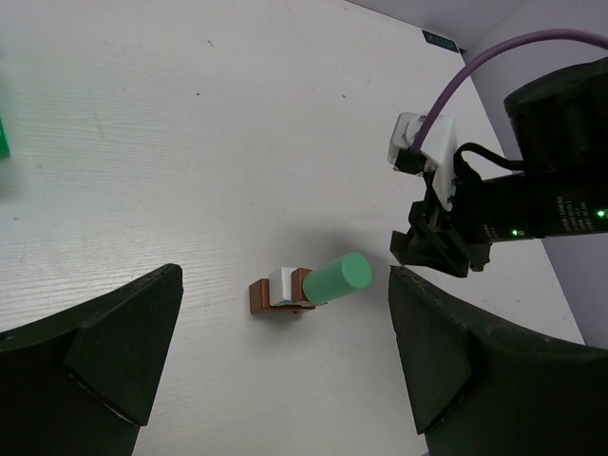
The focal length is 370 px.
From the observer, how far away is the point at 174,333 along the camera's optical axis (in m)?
0.33

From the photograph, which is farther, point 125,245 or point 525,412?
point 125,245

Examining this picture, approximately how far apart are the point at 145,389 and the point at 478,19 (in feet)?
3.09

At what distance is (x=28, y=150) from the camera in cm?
32.5

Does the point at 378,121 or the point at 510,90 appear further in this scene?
the point at 510,90

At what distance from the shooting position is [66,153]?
0.34m

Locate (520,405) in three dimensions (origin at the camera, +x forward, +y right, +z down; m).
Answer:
(0.061, 0.037, 0.029)

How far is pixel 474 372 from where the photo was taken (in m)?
0.08

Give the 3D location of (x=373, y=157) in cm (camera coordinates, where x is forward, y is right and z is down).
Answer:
(54.6, 11.3, -10.9)

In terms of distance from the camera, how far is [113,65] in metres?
0.39

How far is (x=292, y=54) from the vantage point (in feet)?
1.77

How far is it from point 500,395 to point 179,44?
19.35 inches

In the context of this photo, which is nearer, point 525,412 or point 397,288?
point 525,412

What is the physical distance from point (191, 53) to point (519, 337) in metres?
0.48

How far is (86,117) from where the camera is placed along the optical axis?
361 mm

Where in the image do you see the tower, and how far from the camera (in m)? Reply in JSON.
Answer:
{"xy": [302, 285], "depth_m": 0.324}

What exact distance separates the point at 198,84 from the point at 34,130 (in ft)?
0.59

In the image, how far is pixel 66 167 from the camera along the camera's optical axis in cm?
33.6
